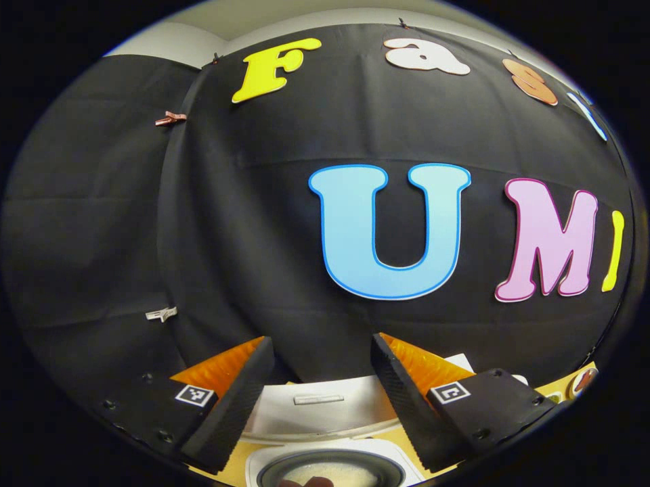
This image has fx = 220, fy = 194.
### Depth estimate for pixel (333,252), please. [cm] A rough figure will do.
Pixel (333,252) is at a depth of 45 centimetres.

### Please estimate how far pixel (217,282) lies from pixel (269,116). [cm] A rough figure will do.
The distance of pixel (217,282) from pixel (269,116) is about 53 centimetres.

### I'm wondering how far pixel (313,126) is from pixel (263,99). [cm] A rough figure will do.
As the crow flies, pixel (263,99) to pixel (313,126) is 20 centimetres.

